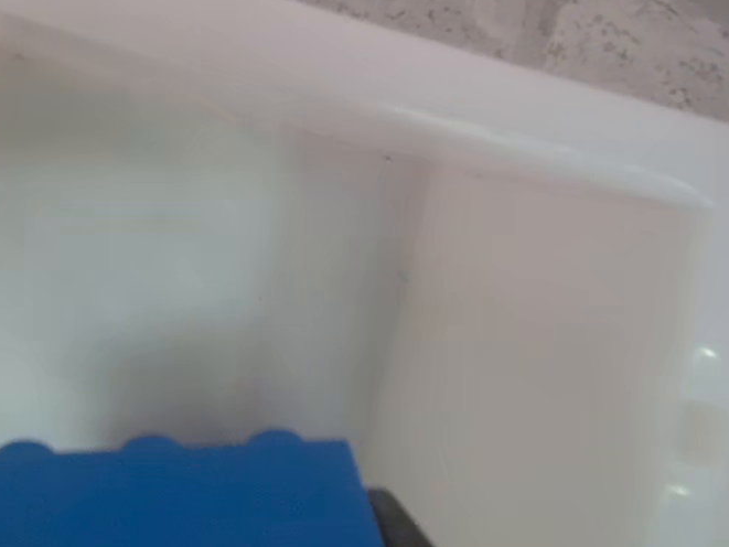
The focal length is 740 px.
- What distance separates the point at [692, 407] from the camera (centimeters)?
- About 10.8 cm from the camera.
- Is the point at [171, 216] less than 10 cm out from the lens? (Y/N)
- N.
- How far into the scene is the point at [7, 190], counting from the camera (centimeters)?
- Depth: 14.6 cm.
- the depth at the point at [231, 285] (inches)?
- 6.5 in from the camera.
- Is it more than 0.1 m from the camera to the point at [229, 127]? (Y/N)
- Y.
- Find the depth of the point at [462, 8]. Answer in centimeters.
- The point at [462, 8] sits about 17.4 cm away.
